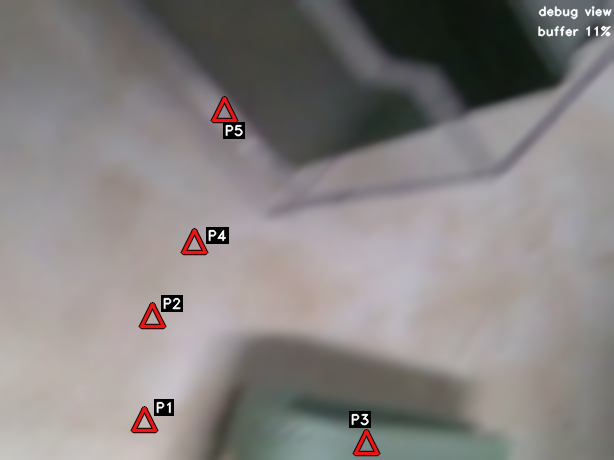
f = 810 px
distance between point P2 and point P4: 16 mm.
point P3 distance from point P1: 47 mm.
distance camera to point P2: 154 mm.
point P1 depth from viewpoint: 157 mm.
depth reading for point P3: 172 mm.
